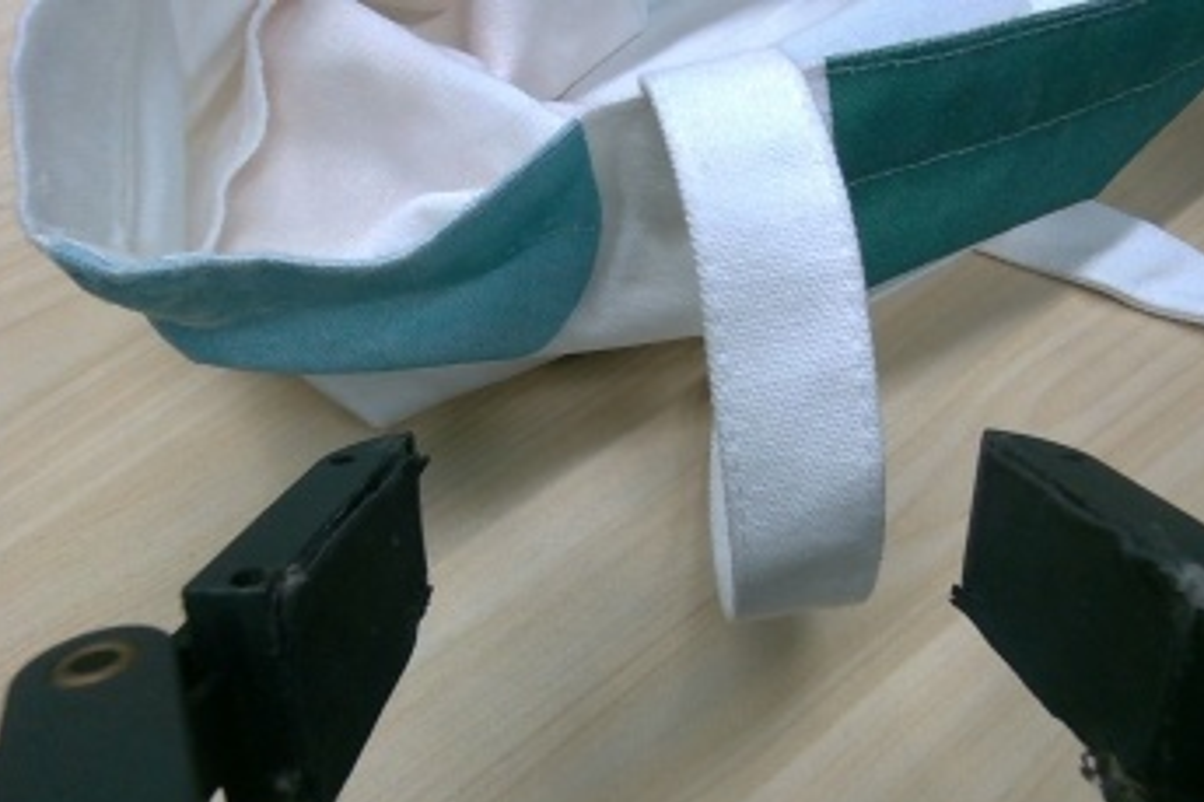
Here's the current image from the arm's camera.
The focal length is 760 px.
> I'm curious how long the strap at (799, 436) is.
about 8.4 cm
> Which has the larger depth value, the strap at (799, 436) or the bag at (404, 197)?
the bag
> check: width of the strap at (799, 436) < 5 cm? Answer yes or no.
yes
